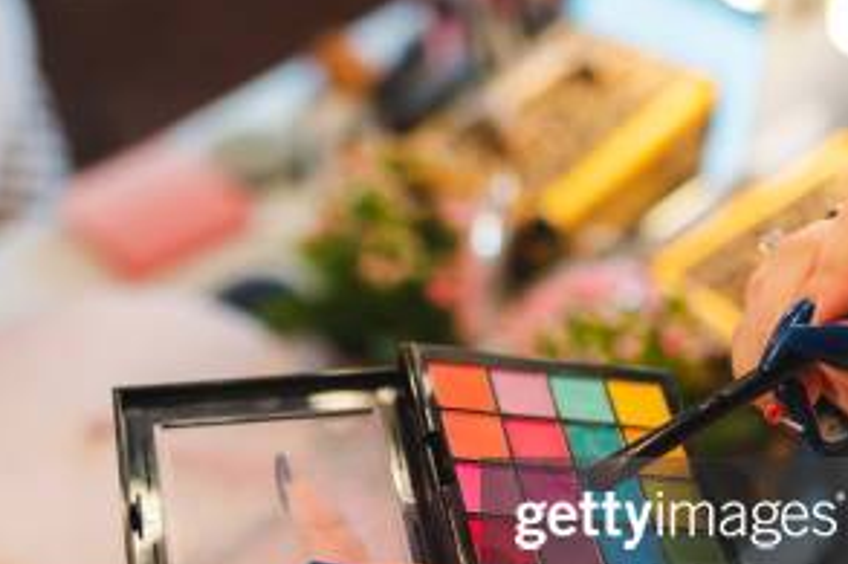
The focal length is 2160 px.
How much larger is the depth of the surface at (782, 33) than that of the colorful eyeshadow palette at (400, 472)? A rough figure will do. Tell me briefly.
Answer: Around 34 cm, I think.
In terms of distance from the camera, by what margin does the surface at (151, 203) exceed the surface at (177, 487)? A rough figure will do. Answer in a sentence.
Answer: The surface at (151, 203) is 41 cm farther back.
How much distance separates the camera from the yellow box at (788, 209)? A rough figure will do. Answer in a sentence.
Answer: The depth is 81 cm.
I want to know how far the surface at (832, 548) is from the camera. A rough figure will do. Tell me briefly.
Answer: Somewhere near 75 cm.
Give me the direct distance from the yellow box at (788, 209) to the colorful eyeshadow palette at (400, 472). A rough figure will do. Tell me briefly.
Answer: Somewhere around 20 cm.
